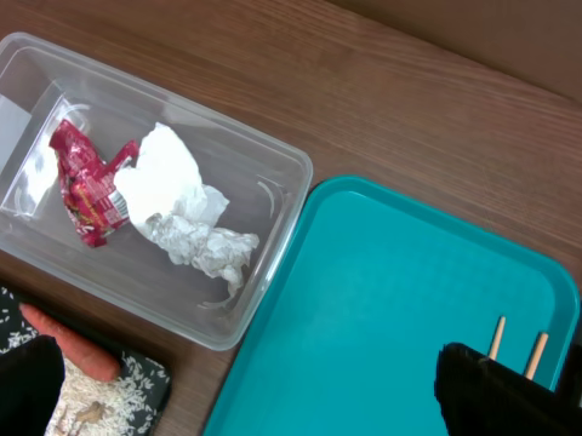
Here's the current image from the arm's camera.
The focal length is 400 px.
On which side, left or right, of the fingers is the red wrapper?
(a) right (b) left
b
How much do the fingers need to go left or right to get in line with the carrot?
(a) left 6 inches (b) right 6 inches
a
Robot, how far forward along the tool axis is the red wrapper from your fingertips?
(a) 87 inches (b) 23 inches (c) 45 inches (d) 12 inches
d
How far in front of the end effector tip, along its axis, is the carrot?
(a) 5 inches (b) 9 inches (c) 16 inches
b
